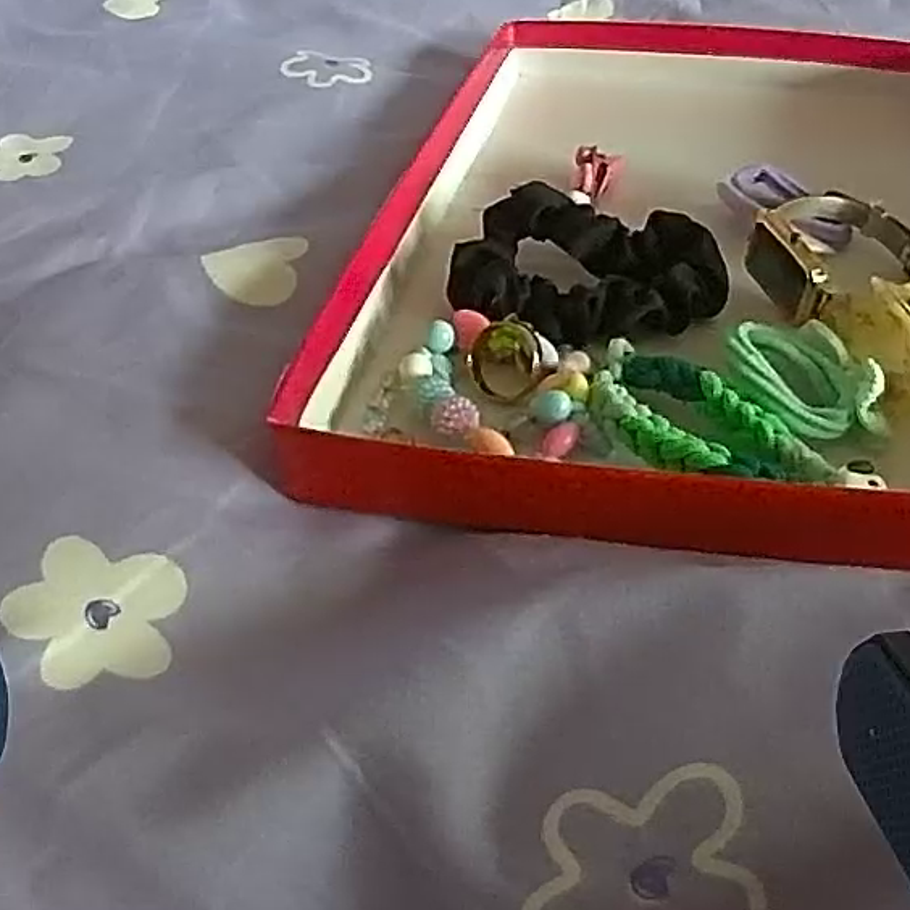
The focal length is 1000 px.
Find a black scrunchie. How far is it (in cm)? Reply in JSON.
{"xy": [660, 279], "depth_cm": 29.6}
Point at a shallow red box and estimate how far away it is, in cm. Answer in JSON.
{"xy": [759, 105], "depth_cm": 41.7}
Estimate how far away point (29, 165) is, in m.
0.398
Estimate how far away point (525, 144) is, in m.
0.406
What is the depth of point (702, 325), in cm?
30.0
